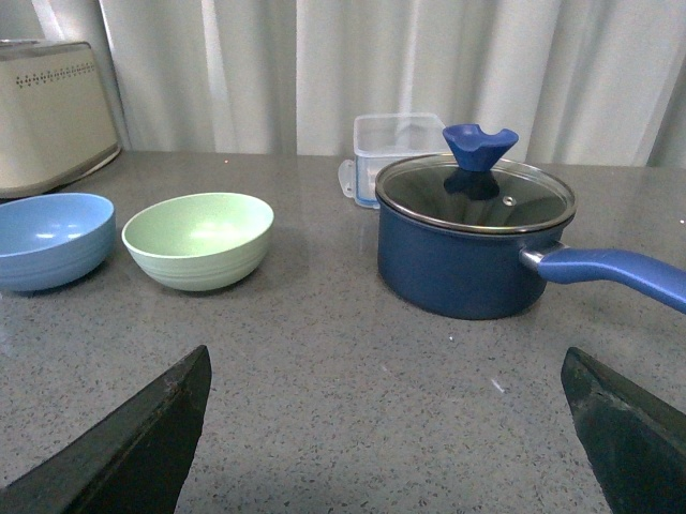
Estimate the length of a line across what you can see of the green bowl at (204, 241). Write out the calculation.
Real size ≈ 12.1 cm
Edges: (123, 242), (269, 242)
Size in the image = 269 − 123 = 146 px
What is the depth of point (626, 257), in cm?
25.6
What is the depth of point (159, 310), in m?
0.362
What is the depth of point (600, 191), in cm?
60.3
